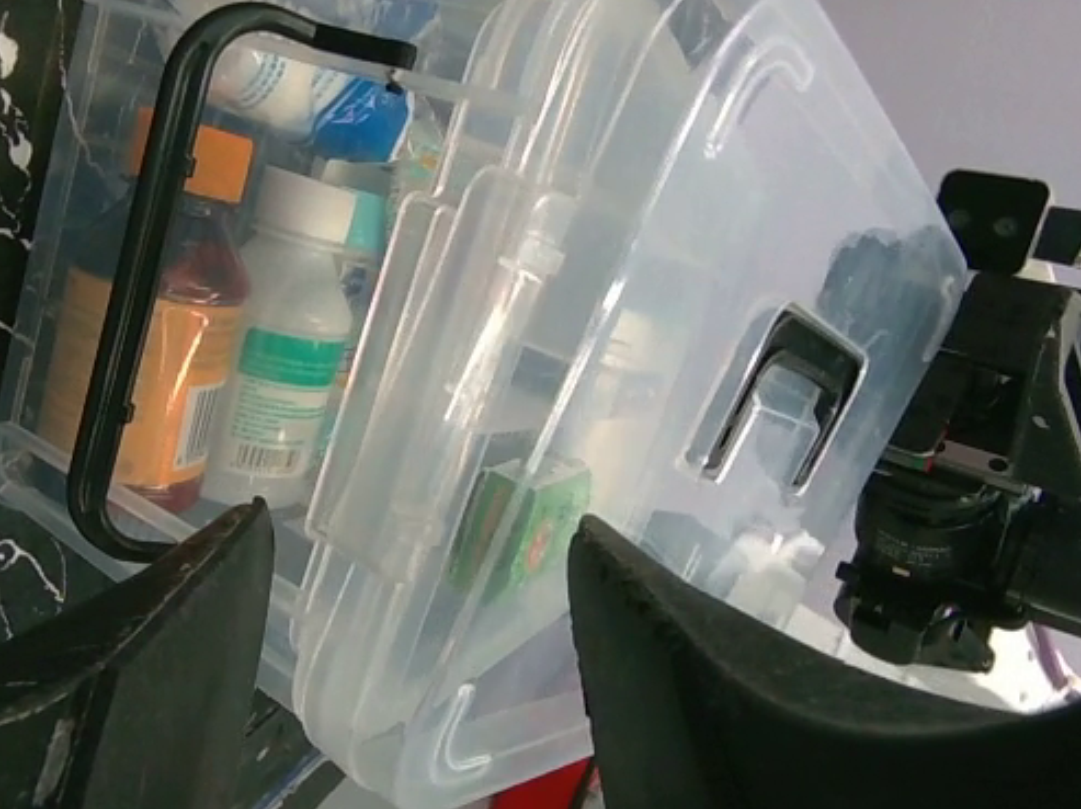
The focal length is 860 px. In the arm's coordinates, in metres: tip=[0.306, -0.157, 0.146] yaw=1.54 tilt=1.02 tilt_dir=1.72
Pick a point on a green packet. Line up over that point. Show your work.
Green packet: at (560, 494)
Going straight down, the gripper lands at: (398, 513)
Gap right in the image ≈ 0.027 m
Gap up in the image ≈ -0.008 m, after correcting for the viewing angle (in raw pixels, the point is above the landing spot)
Image right, in the arm's axes = (cos(yaw), sin(yaw)) = (cos(1.54), sin(1.54)) = (0.031, 1.000)
Image up, in the arm's axes = (-sin(yaw), cos(yaw)) = (-1.000, 0.031)
Move = gap right * image right + gap up * image up = 0.027 * (0.031, 1.000) + (-0.008) * (-1.000, 0.031) = (0.009, 0.027) m
Goal = tip + move = (0.306, -0.157) + (0.009, 0.027) = (0.315, -0.130) m
Length of the move = sqrt(0.009^2 + 0.027^2) = 0.028 m
Lined up before moving (within 0.02 m)? 0.028 >= 0.02, so no
